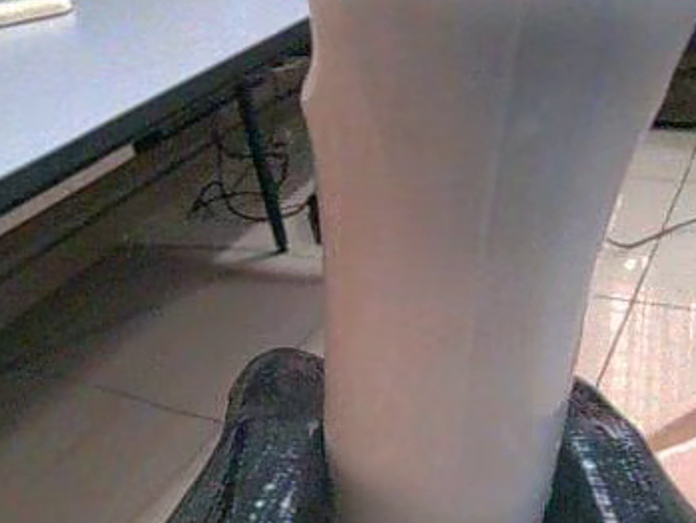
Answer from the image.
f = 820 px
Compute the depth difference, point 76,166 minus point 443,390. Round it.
Roughly 47 centimeters.
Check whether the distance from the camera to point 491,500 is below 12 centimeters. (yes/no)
Yes.
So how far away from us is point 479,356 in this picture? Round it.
Roughly 6 centimeters.
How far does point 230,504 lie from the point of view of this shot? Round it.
Roughly 6 centimeters.
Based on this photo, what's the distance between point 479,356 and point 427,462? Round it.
Roughly 1 centimeter.
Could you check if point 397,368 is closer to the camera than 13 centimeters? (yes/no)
Yes.
